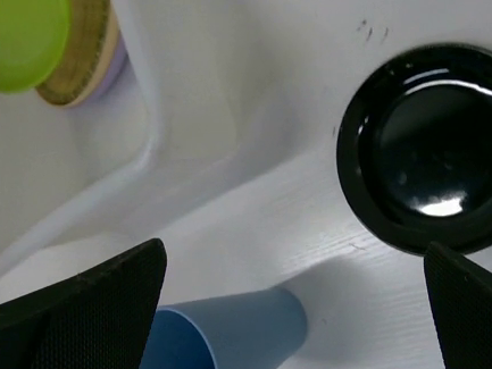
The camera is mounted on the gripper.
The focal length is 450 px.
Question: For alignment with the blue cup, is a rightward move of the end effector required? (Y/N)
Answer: N

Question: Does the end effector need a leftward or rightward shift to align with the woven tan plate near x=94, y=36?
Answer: Left

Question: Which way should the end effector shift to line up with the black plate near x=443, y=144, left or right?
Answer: Right

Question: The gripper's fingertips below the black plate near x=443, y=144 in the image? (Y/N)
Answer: Y

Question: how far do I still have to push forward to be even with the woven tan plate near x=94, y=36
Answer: 34.4 cm

